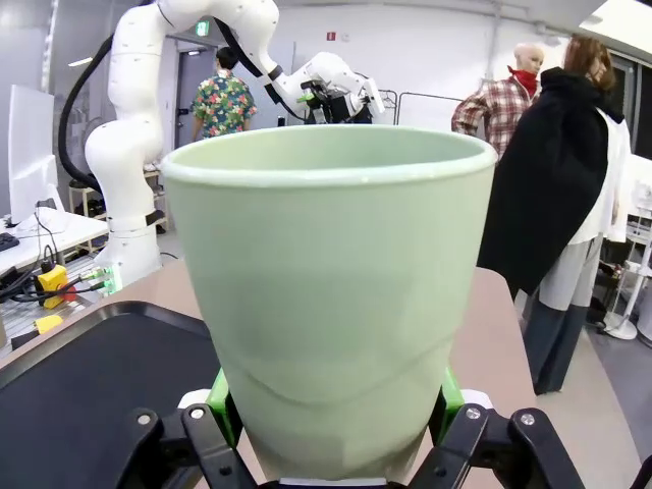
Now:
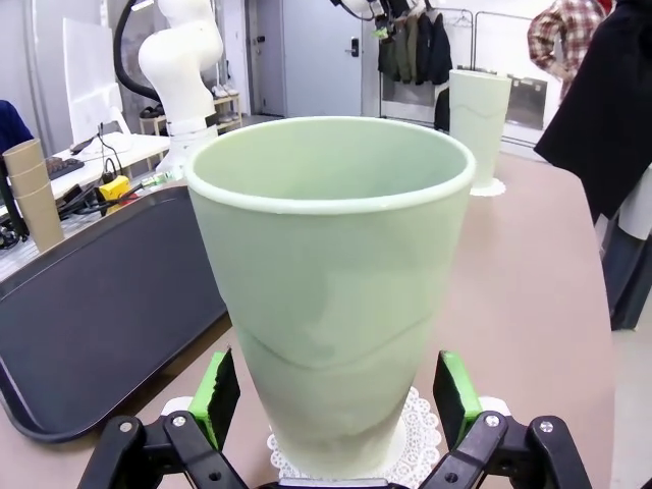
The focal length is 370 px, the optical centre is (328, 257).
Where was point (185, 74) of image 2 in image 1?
[130, 171]
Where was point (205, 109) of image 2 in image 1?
[146, 207]
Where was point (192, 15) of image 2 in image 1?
[138, 107]
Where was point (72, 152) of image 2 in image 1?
[7, 224]
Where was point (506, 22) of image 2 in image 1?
[431, 103]
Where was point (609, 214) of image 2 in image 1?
[530, 291]
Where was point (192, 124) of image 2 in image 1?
[132, 222]
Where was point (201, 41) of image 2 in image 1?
[146, 134]
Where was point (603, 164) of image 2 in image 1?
[523, 246]
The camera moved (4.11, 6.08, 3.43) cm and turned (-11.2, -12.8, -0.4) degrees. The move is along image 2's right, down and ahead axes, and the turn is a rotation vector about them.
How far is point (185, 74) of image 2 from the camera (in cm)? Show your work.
In image 1: (130, 171)
Lens distortion: too large to triangulate
Depth ~ 63.4 cm
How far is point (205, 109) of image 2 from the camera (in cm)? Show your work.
In image 1: (146, 207)
Lens distortion: too large to triangulate
Depth ~ 70.7 cm
